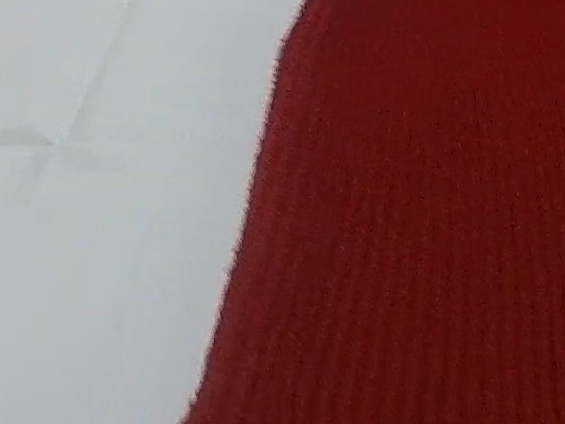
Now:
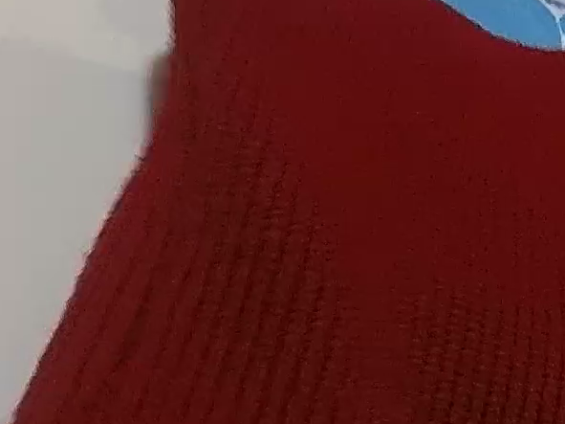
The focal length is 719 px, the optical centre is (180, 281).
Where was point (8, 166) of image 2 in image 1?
[188, 25]
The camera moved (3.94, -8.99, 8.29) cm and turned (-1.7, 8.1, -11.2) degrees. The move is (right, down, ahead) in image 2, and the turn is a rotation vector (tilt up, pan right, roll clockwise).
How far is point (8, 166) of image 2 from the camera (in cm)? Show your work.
Same point in image 1: (188, 25)
Lens distortion: too large to triangulate
Depth ≈ 22.6 cm
